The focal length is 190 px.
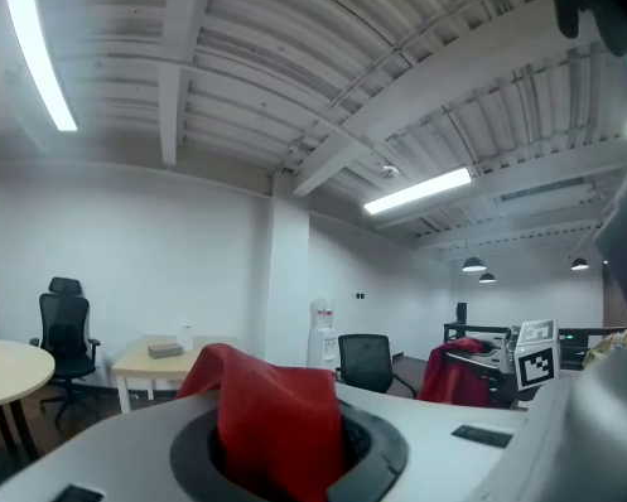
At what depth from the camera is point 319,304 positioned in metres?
2.619

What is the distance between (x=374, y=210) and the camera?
2.295 meters

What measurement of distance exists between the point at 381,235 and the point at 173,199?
3617mm

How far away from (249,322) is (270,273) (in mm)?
665

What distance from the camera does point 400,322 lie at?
394.9cm

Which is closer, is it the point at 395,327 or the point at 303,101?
the point at 303,101

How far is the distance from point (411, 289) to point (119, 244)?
5.378m

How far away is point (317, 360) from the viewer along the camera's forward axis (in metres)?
2.348

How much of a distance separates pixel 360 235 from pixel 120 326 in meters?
3.730

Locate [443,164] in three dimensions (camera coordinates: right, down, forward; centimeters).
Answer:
(164.3, -111.6, 216.1)

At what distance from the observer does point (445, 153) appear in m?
1.960

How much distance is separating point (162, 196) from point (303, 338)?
2451 millimetres

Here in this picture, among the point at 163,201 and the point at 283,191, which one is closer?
the point at 163,201

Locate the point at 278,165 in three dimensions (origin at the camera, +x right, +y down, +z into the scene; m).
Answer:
(-0.441, -1.133, 2.424)

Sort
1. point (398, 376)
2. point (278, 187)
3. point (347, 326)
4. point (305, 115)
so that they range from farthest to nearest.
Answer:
1. point (347, 326)
2. point (278, 187)
3. point (305, 115)
4. point (398, 376)

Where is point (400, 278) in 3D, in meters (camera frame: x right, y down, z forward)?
(1.962, 0.571, 4.138)

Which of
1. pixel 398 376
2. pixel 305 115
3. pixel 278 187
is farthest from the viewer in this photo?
pixel 278 187

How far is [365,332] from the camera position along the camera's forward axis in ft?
10.671

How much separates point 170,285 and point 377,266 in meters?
3.435

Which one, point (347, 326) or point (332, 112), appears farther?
point (347, 326)

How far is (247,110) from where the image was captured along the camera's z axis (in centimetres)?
156.7

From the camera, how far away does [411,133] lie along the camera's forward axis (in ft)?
5.843

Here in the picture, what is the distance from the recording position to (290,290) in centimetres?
227.6
